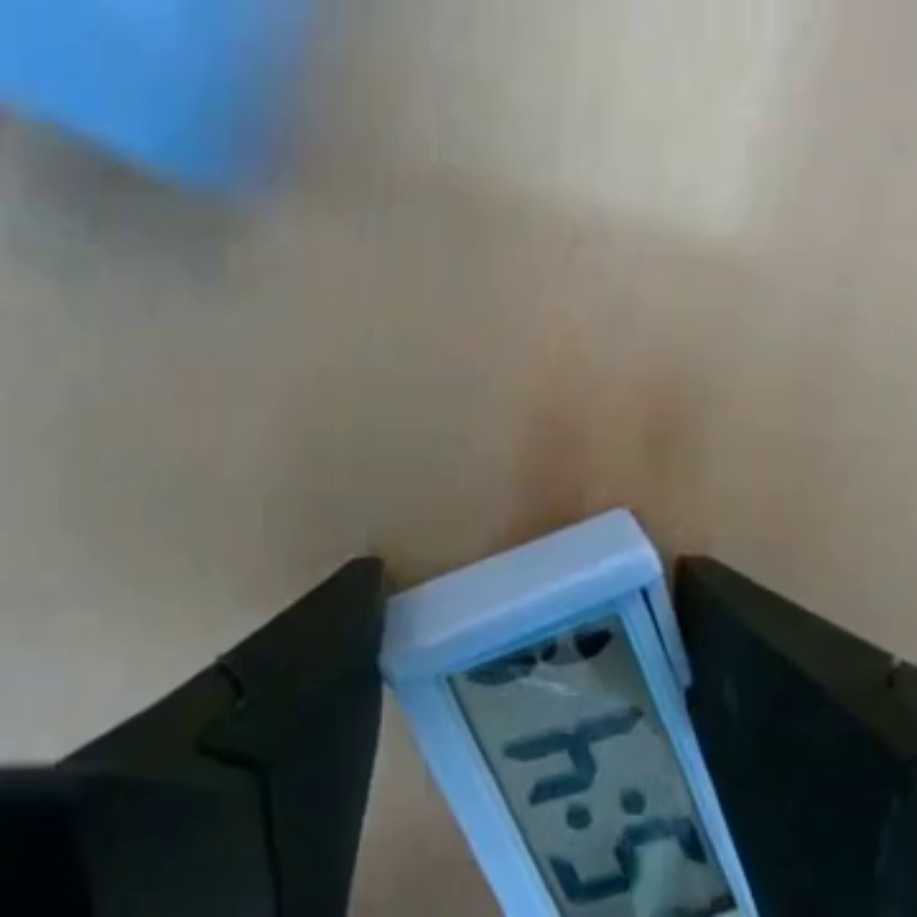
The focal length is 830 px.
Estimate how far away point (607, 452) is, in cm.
10.8
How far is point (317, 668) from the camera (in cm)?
7.4
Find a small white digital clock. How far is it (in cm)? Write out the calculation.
Location: (536, 673)
Endpoints: (437, 781), (687, 711)
Size in the image = √((687 - 437)² + (781 - 711)²) = 260 px
Actual size ≈ 3.0 cm
Distance = focal length × actual size / size in the image = 830 × 3.0 / 260 = 9.6 cm
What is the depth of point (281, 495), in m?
0.108
